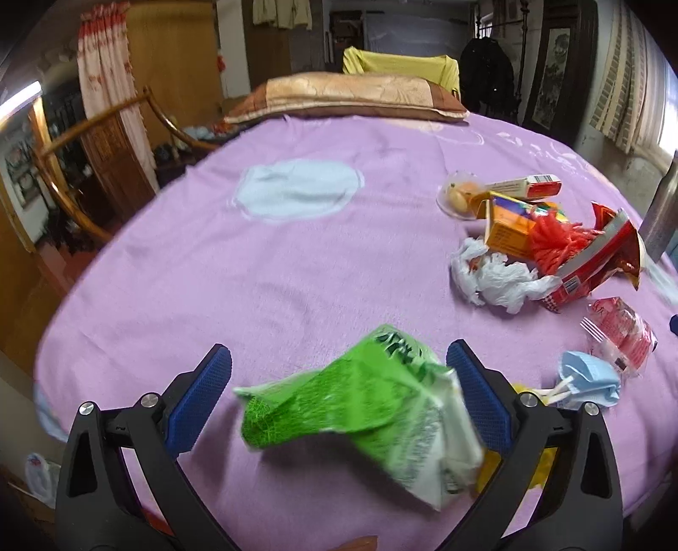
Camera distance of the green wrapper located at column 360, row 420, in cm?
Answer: 7.7 cm.
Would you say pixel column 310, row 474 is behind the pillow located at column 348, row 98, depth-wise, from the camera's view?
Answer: No.
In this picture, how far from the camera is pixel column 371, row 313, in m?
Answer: 0.168 m.
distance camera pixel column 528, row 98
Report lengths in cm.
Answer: 137.5 cm.
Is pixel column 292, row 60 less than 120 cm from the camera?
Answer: No.
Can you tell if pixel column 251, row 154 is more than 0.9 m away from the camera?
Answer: No.
